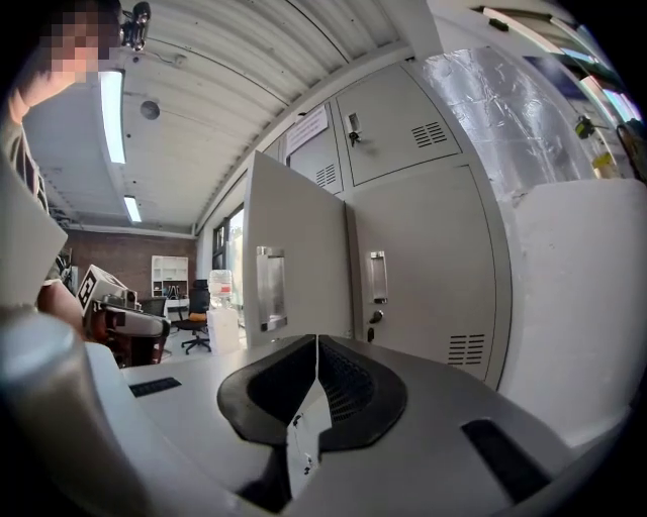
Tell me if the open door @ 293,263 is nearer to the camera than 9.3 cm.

nope

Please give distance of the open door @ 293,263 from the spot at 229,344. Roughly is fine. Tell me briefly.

Somewhere around 182 cm.

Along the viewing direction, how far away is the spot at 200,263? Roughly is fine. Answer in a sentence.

That's 320 cm.

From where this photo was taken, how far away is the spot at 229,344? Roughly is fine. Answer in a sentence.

I'd say 142 cm.

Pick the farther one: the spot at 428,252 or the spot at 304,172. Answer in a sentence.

The spot at 304,172 sits farther back.

